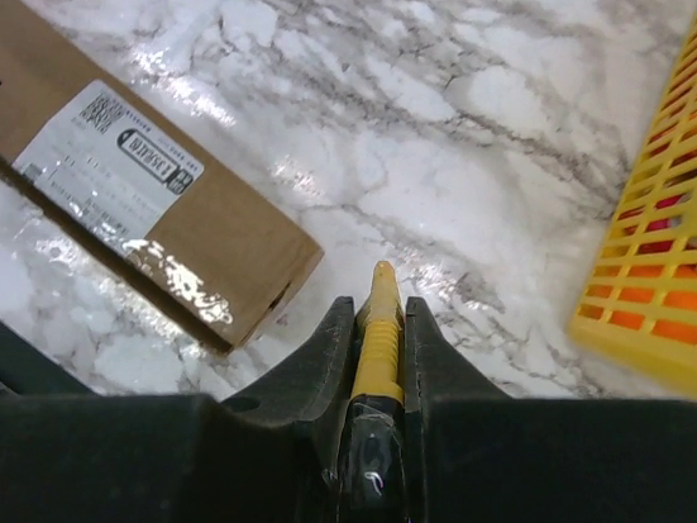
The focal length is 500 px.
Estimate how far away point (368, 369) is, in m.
0.098
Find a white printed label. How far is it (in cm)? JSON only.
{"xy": [99, 158], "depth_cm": 25.9}
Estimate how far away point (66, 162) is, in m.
0.257
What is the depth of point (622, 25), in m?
0.387
